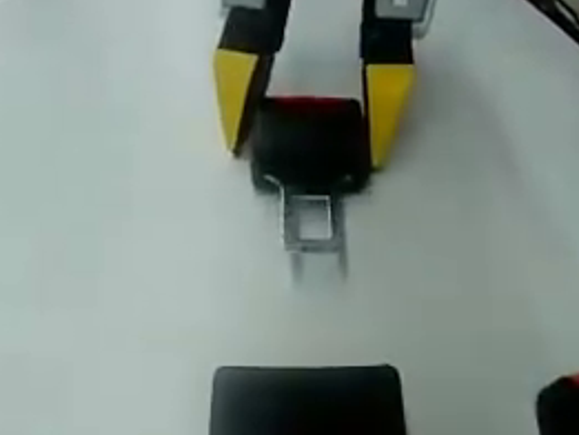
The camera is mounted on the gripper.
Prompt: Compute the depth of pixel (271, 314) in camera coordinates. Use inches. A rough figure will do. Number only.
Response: 6

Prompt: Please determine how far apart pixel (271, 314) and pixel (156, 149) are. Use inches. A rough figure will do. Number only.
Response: 5

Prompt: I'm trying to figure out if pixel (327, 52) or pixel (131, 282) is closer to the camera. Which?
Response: pixel (131, 282)

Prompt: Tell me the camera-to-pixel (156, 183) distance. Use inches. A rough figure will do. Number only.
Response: 8

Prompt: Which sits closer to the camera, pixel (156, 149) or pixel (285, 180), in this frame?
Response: pixel (285, 180)

